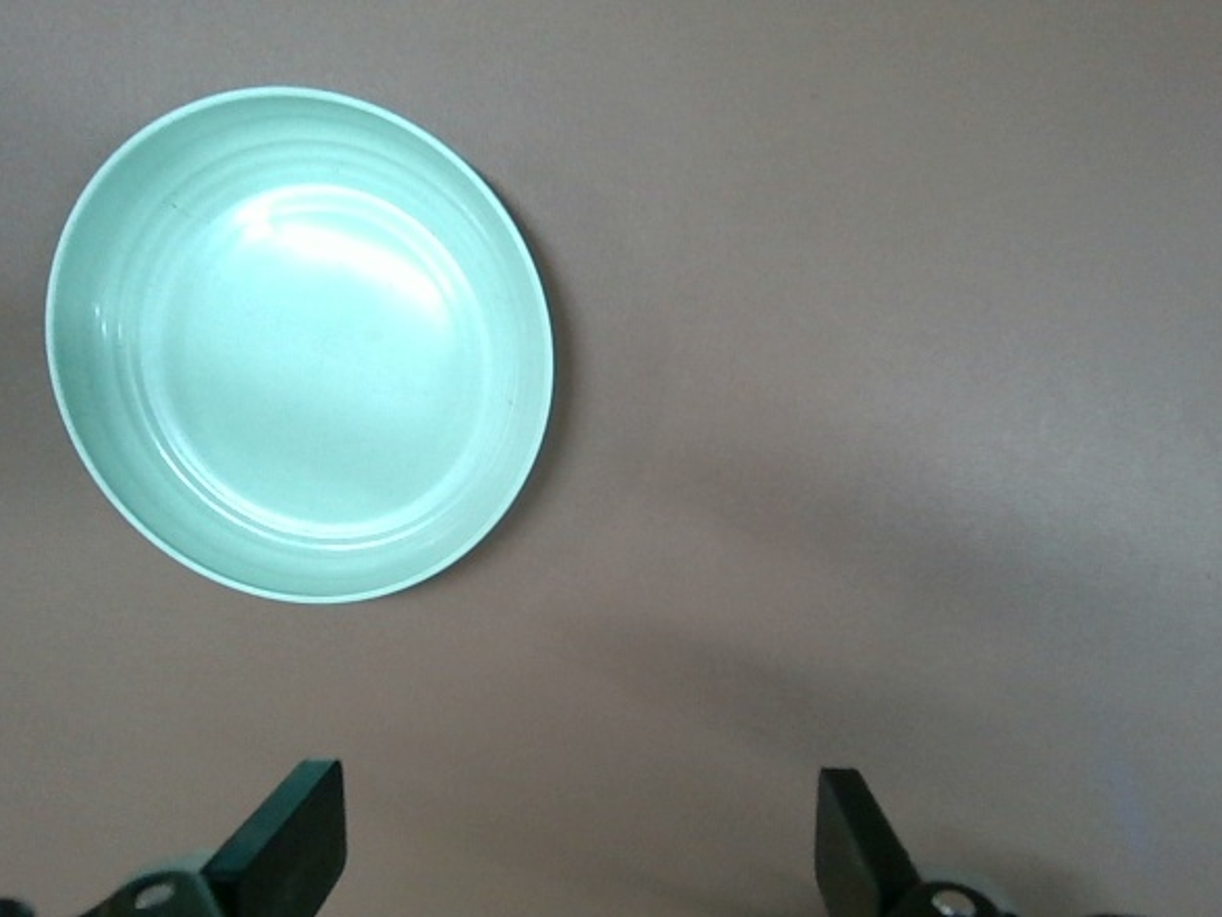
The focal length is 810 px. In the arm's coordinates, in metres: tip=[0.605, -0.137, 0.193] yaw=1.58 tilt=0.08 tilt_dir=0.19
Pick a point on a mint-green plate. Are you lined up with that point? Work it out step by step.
Mint-green plate: at (300, 331)
Spot straight below the gripper: (602, 573)
Error right in the picture ≈ -0.122 m
Error up in the picture ≈ 0.107 m
Picture right, in the arm's axes = (cos(yaw), sin(yaw)) = (cos(1.58), sin(1.58)) = (-0.009, 1.000)
Picture up, in the arm's axes = (-sin(yaw), cos(yaw)) = (-1.000, -0.009)
Move = error right × picture right + error up × picture up = -0.122 × (-0.009, 1.000) + 0.107 × (-1.000, -0.009) = (-0.106, -0.123) m
New position = tip + move = (0.605, -0.137) + (-0.106, -0.123) = (0.499, -0.260) m
Distance to move = √((-0.106)² + (-0.123)²) = 0.162 m
Lined up (within 0.02 m)? 0.162 ≥ 0.02, so no
